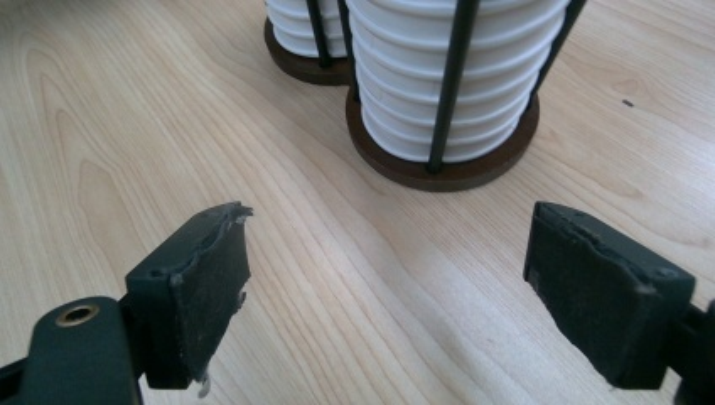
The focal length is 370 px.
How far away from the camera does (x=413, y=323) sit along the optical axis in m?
0.17

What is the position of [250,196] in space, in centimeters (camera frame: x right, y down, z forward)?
(-6.0, -0.3, 20.7)

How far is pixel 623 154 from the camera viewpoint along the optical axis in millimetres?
193

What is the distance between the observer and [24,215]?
0.22 m

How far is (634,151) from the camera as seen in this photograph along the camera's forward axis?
0.633ft

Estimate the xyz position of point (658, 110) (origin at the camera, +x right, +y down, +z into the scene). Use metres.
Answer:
(0.168, -0.051, 0.203)

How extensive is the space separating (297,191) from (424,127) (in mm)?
80

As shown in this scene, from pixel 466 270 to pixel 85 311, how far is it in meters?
0.15

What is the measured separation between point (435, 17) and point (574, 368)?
5.75 inches

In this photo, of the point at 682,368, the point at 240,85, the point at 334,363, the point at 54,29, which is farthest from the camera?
the point at 54,29

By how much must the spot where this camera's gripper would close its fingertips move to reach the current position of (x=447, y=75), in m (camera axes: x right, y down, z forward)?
(0.023, -0.050, 0.014)

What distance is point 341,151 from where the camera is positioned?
21.4cm

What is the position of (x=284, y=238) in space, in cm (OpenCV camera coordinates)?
(-3.8, 1.9, 19.2)

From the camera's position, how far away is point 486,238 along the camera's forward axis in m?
0.18

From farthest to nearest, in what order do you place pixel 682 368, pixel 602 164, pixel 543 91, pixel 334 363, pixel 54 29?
pixel 54 29 > pixel 543 91 > pixel 602 164 > pixel 334 363 > pixel 682 368

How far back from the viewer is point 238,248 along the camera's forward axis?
88 millimetres

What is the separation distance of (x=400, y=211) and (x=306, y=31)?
0.12m

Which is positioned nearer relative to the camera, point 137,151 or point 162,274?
point 162,274

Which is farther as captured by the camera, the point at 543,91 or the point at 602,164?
the point at 543,91

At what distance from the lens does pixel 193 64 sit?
266mm

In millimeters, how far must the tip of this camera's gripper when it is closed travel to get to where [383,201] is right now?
84

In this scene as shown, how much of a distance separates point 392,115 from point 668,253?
14.2 centimetres

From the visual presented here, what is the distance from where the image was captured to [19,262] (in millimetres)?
204

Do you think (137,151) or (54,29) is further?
(54,29)

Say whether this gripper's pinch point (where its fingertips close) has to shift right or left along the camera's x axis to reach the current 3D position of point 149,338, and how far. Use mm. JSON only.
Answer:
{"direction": "left", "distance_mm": 45}

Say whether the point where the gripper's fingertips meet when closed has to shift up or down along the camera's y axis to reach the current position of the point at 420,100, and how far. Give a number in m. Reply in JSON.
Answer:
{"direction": "up", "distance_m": 0.048}
